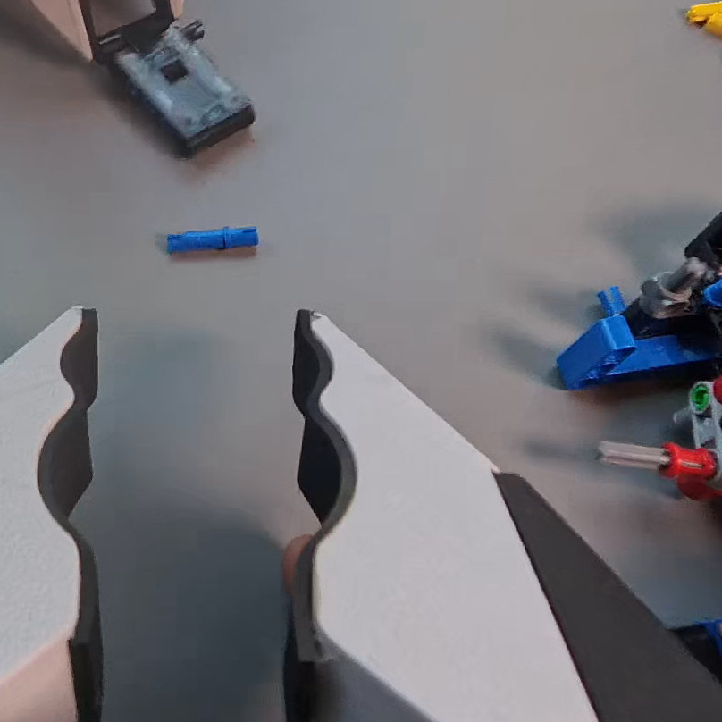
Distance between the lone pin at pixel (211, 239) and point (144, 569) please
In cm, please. About 8.5cm apart.
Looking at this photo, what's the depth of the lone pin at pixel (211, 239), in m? Looks like 0.184m.
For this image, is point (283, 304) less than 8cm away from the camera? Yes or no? No.
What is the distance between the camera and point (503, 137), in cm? 22.7cm from the camera.
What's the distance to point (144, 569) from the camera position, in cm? Close to 14.9cm.
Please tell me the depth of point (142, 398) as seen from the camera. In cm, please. It's 16.6cm away.
